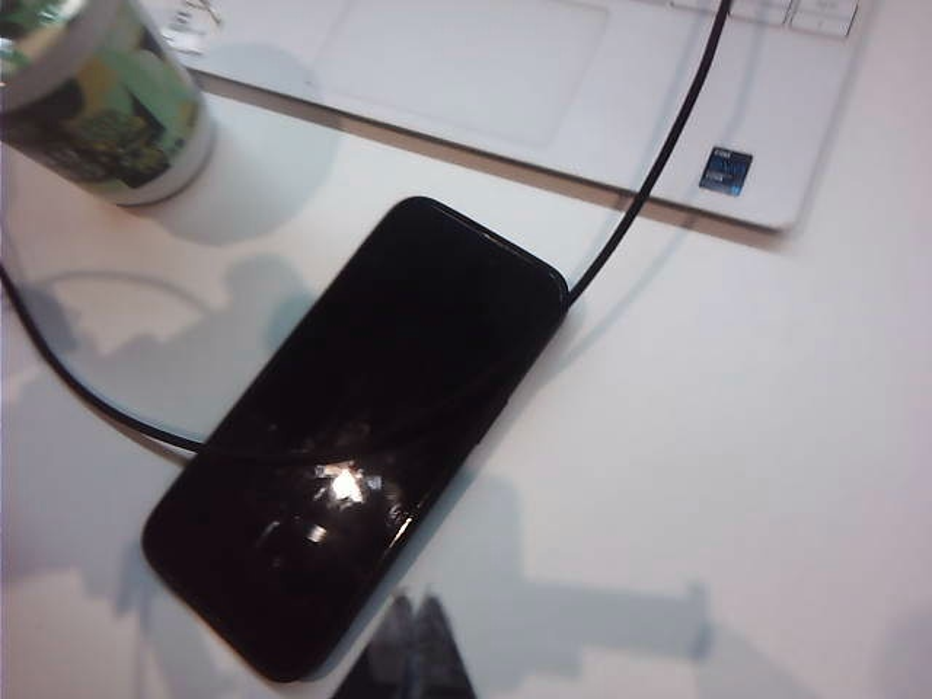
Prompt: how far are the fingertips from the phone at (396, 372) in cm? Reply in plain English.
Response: About 13.9 cm straight-line.

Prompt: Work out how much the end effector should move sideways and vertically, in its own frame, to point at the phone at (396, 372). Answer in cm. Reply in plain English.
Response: Go 2.1 cm to the left and 4.6 cm down.

